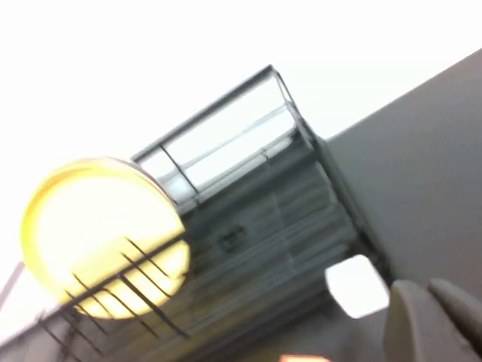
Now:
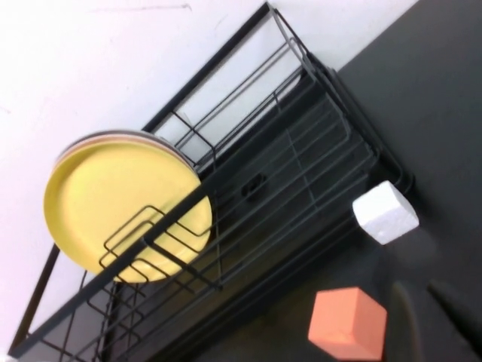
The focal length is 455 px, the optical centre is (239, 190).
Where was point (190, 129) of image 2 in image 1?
[176, 167]
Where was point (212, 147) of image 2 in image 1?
[195, 188]
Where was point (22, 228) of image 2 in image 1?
out of view
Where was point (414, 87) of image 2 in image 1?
[397, 170]
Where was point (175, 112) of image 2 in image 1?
[163, 148]
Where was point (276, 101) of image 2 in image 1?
[265, 157]
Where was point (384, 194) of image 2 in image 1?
[361, 270]
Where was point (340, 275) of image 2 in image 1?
[308, 342]
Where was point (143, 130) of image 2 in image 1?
[131, 159]
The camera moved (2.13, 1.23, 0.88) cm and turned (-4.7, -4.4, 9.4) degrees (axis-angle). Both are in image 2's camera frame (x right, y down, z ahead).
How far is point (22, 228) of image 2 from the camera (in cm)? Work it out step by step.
Match in image 1: out of view, so can't triangulate
Depth by eye ≈ 74.2 cm
